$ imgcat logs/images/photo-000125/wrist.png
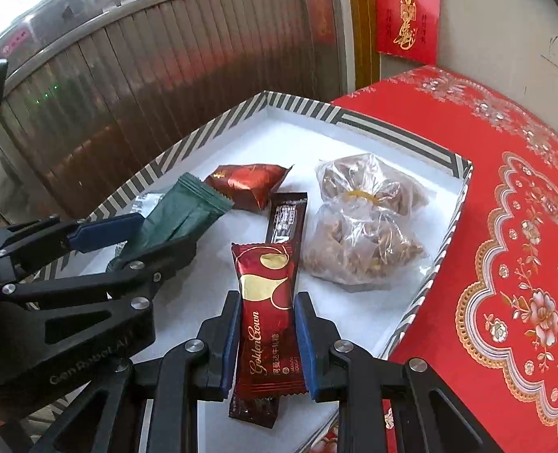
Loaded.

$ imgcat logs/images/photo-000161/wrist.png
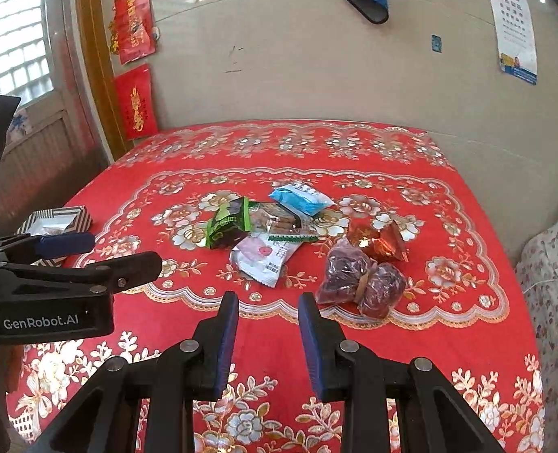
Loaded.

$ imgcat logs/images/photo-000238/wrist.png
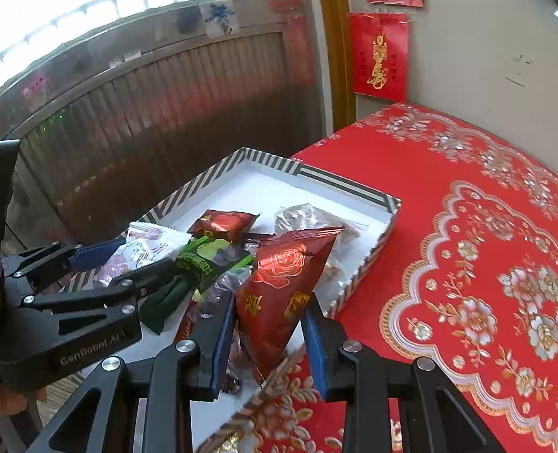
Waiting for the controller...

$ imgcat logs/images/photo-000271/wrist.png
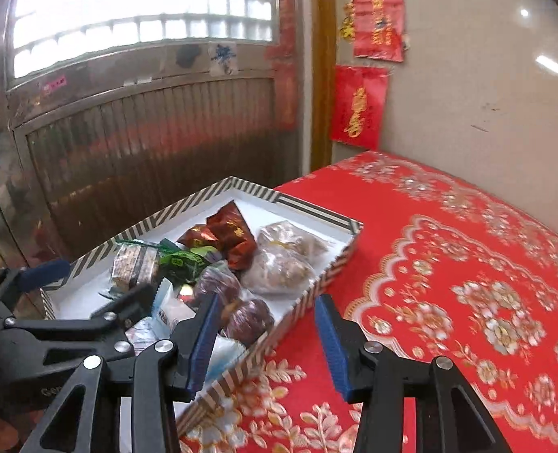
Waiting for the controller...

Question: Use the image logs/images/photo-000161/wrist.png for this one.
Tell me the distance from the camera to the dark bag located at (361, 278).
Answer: Approximately 199 mm.

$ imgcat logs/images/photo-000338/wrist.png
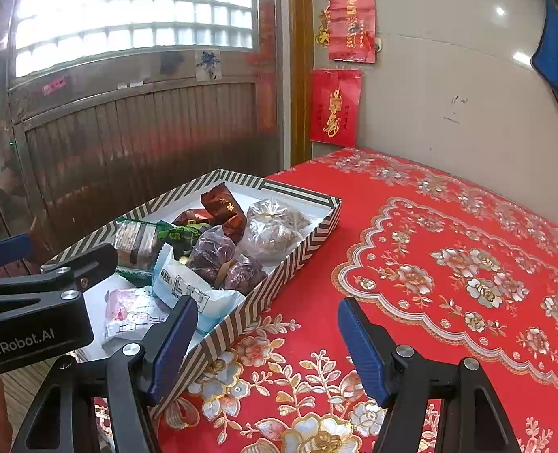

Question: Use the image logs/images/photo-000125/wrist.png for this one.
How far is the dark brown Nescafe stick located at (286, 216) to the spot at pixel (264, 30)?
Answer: I get 436 mm.

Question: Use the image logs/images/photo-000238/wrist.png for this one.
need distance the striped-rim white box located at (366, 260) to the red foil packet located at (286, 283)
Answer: ~113 mm

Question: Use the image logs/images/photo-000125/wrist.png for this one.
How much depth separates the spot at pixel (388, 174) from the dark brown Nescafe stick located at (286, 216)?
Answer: Close to 33 mm.

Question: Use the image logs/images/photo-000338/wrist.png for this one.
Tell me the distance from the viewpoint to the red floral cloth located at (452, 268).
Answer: Roughly 259 mm.

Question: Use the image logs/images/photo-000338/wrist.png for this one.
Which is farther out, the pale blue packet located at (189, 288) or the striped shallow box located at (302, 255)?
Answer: The striped shallow box lies farther out.

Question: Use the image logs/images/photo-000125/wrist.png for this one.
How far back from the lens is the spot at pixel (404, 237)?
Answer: Somewhere near 116 mm.

